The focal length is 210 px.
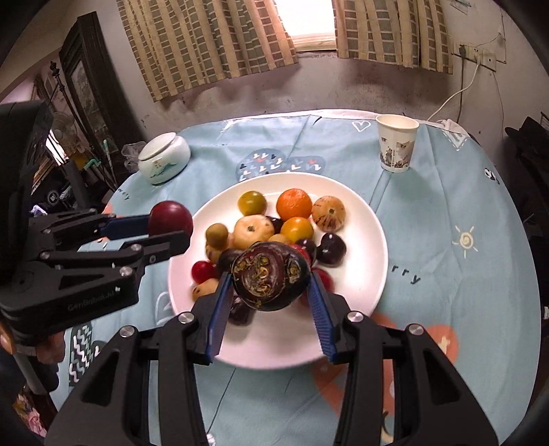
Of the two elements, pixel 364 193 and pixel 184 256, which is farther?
pixel 364 193

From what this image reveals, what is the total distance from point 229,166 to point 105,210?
13.68 inches

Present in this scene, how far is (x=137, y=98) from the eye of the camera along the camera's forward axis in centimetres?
107.9

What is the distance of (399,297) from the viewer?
0.18 meters

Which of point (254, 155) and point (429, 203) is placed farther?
point (254, 155)

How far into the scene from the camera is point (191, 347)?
0.06 meters

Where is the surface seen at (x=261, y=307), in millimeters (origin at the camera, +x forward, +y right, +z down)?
(105, -6, 44)

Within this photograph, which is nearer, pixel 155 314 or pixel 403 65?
pixel 155 314

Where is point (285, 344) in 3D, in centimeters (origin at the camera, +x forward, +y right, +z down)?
(17.8, 1.3, 11.5)

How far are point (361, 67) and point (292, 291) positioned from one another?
953mm

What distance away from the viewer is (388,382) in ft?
0.43

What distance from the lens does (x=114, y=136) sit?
3.721 ft

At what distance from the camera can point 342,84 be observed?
745 millimetres

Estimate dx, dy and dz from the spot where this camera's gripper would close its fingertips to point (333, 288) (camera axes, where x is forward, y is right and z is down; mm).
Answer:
(59, 58, 25)

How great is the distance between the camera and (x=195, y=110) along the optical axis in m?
1.07

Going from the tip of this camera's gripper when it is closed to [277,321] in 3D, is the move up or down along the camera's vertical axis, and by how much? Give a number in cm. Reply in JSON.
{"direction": "down", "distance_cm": 6.2}

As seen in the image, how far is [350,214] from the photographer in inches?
9.61

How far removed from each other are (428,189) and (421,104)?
2.479ft

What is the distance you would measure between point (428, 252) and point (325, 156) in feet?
0.77

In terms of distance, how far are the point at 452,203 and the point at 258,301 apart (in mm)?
299

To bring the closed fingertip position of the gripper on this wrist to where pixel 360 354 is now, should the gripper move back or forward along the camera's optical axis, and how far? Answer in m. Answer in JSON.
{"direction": "back", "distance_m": 0.074}

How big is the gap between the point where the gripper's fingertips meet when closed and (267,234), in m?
0.10

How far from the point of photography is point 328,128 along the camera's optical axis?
0.41 metres

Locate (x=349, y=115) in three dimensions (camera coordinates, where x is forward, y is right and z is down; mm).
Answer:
(432, 184, -258)

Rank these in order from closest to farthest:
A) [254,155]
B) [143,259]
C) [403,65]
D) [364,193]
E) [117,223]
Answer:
[143,259] < [117,223] < [364,193] < [254,155] < [403,65]

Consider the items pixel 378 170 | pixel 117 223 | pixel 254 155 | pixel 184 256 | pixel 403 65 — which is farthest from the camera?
pixel 403 65

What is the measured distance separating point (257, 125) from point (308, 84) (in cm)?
52.9
